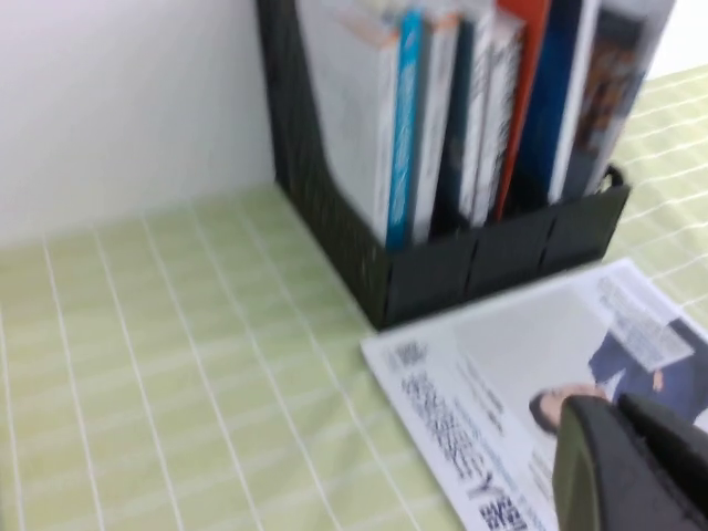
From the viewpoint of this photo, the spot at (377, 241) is 52.2 cm away.
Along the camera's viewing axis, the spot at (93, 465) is 48.0 cm out.
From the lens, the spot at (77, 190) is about 64.3 cm away.
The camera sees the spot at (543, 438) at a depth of 50.4 cm.
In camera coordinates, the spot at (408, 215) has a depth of 54.9 cm.
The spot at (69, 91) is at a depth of 58.0 cm.
